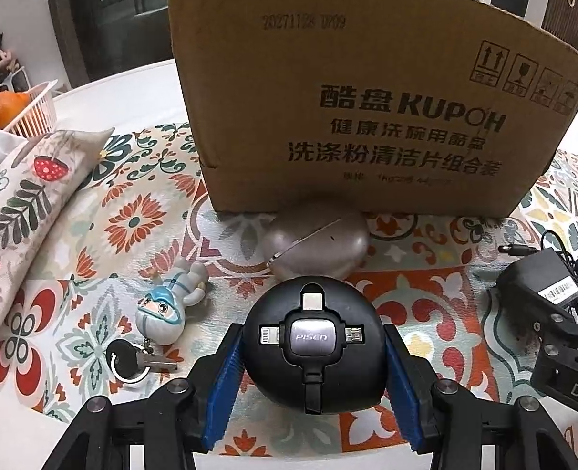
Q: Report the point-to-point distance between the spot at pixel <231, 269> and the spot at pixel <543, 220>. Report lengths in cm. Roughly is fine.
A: 27 cm
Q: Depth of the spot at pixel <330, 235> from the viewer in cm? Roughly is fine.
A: 15 cm
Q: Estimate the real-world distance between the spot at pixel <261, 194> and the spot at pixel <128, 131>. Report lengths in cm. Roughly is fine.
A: 23 cm
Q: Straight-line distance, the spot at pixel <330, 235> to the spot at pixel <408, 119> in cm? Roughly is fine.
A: 7 cm
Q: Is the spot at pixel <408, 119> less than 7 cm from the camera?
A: no
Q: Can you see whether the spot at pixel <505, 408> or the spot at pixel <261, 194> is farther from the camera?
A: the spot at pixel <261, 194>
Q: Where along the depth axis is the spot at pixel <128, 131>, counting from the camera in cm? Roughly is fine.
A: 29 cm
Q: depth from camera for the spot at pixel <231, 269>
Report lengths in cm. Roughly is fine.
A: 17 cm
